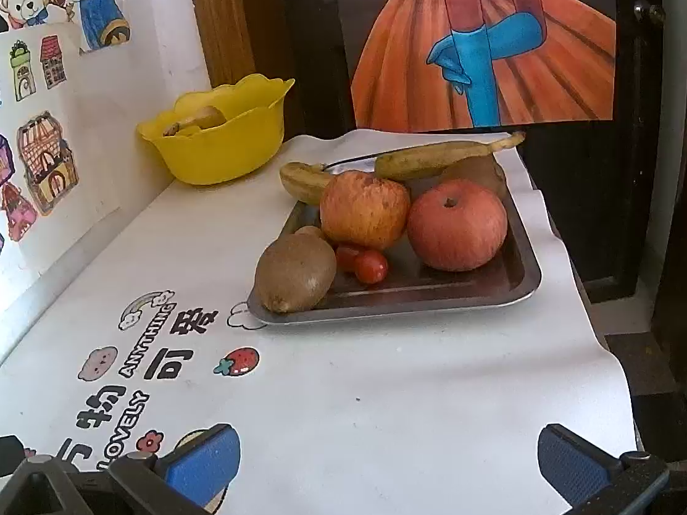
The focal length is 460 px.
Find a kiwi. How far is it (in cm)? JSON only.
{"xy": [295, 268], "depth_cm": 30.4}
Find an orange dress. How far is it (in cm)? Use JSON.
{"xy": [563, 79], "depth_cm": 86.6}
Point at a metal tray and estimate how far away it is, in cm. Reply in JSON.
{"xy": [412, 288], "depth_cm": 33.0}
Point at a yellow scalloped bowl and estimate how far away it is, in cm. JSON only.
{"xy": [227, 152], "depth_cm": 52.1}
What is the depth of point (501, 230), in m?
0.314
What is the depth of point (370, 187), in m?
0.324
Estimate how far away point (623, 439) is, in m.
0.208
